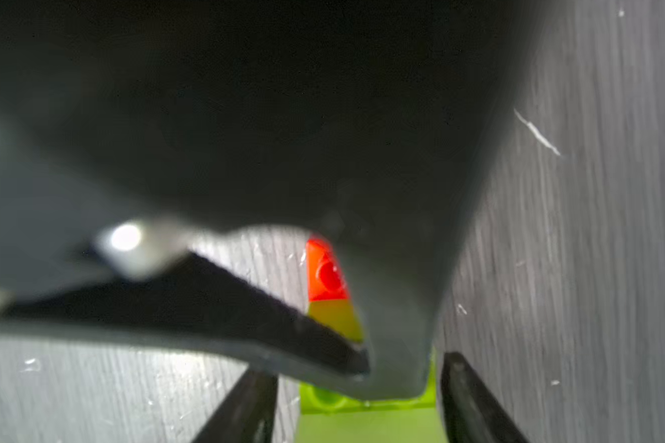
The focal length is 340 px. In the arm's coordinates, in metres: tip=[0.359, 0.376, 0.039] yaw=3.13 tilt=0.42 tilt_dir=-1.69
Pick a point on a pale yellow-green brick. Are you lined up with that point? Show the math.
Pale yellow-green brick: pixel (367, 440)
Where the gripper would land: (373, 368)
Gap right in the image ~ -0.003 m
Gap up in the image ~ 0.003 m
Image right, in the arm's axes = (cos(yaw), sin(yaw)) = (cos(3.13), sin(3.13)) = (-1.000, 0.012)
Image up, in the arm's axes = (-sin(yaw), cos(yaw)) = (-0.012, -1.000)
Move = gap right * image right + gap up * image up = -0.003 * (-1.000, 0.012) + 0.003 * (-0.012, -1.000) = (0.003, -0.003) m
Goal = tip + move = (0.359, 0.376) + (0.003, -0.003) = (0.362, 0.373) m
Distance to move = sqrt(0.003**2 + (-0.003)**2) = 0.004 m
Lined up (within 0.02 m)? 0.004 < 0.02, so yes
